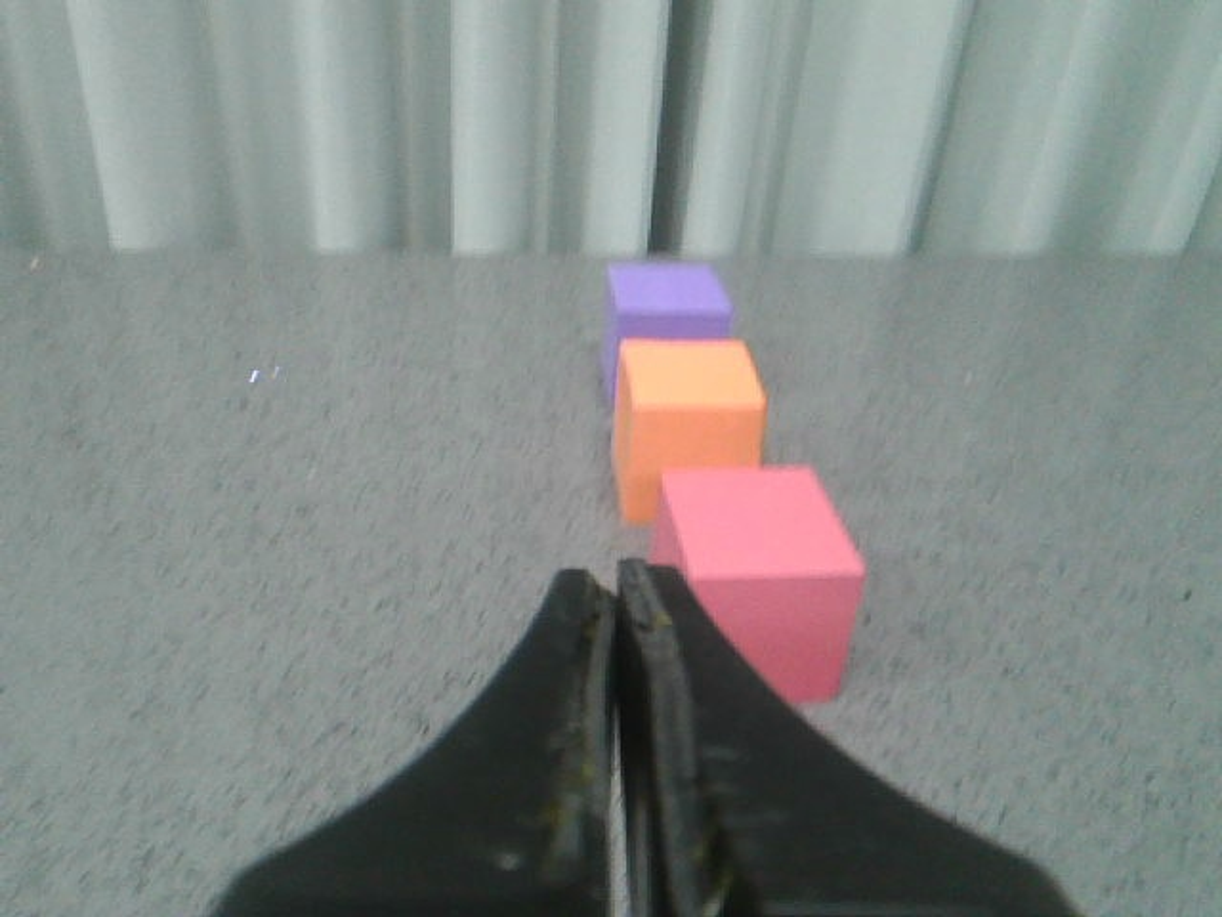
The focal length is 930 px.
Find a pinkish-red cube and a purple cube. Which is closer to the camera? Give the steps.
Pinkish-red cube: at (757, 539), depth ~ 32.2 cm
Purple cube: at (673, 300), depth ~ 49.5 cm
Compare the depths: 32.2 < 49.5
Closer to the camera: pinkish-red cube
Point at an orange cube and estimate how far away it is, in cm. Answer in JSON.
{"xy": [690, 396], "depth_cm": 40.5}
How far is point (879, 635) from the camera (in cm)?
37.4
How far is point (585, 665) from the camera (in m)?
0.094
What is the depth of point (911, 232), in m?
0.755
